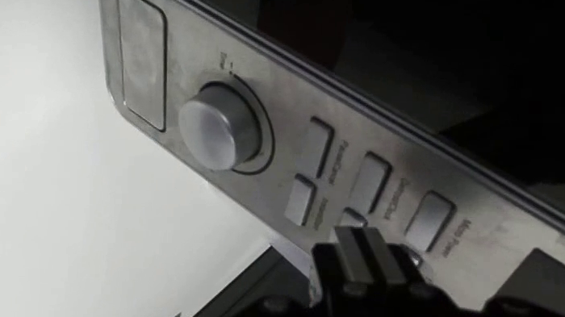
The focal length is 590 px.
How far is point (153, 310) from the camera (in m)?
0.52
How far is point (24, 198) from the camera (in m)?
0.30
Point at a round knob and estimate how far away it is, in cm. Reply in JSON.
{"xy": [219, 129], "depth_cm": 21.6}
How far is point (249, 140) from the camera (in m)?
0.22
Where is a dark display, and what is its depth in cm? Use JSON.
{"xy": [560, 286], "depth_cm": 16.3}
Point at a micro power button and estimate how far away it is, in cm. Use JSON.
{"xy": [429, 222], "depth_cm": 18.2}
